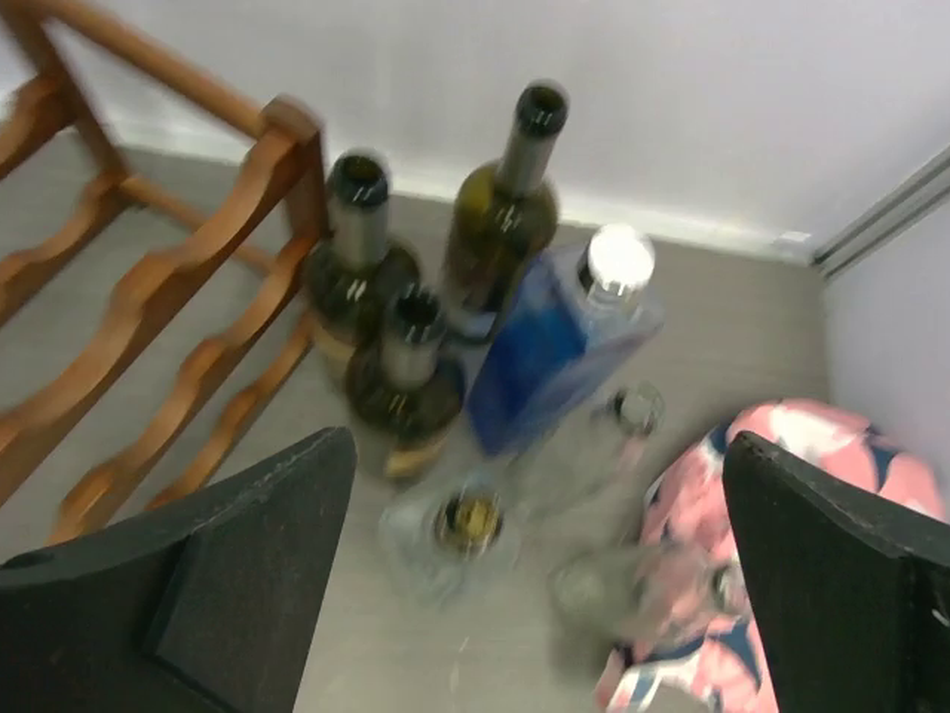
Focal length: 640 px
1. To center the gripper on the wine bottle located at (x=503, y=229), go left or right?
left
2. Tell me the gap between the fingertips and the black cap located at (x=542, y=100).
around 258 millimetres
3. Tell me the distance from the viewpoint to the wine bottle located at (x=503, y=229).
around 427 millimetres
